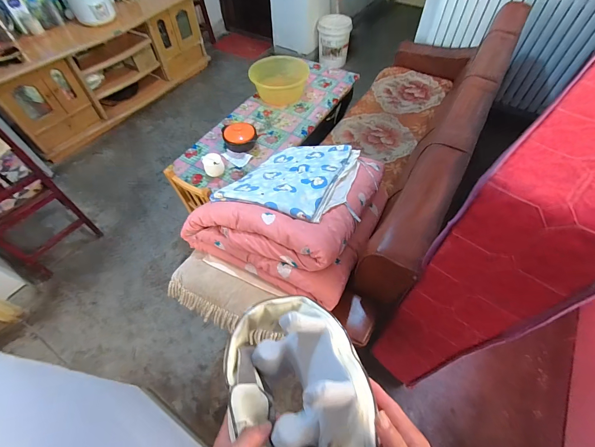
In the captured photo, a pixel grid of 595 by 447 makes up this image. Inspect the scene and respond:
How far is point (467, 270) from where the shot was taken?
0.600 metres

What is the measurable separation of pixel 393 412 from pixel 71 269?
202.6 cm

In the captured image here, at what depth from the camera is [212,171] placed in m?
1.375

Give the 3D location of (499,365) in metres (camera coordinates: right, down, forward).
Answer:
(0.972, 0.681, 1.407)

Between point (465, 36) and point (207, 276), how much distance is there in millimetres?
2443

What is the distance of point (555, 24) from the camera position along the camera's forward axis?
1.887 m

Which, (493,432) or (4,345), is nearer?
(493,432)

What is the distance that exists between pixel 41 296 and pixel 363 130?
7.091 feet

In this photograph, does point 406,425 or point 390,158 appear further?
point 390,158

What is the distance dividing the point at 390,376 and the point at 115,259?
5.621 ft

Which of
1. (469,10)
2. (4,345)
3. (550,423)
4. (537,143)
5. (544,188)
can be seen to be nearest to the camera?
(544,188)

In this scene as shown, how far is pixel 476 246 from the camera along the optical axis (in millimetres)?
544

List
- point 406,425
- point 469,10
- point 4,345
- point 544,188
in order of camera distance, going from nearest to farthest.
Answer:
1. point 406,425
2. point 544,188
3. point 4,345
4. point 469,10

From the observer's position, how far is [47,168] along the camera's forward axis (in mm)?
2135

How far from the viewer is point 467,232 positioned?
1.762ft

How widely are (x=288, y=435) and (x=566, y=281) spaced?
47.8 cm

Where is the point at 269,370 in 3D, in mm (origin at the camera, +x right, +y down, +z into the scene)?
(-42, 221, 440)

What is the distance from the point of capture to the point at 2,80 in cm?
180.0

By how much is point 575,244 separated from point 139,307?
5.778 ft

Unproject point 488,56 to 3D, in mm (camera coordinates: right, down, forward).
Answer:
(833, -725, 1275)

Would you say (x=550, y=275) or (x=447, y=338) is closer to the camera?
(x=550, y=275)

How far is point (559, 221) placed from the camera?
427mm

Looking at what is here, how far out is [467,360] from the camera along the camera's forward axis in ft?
4.638
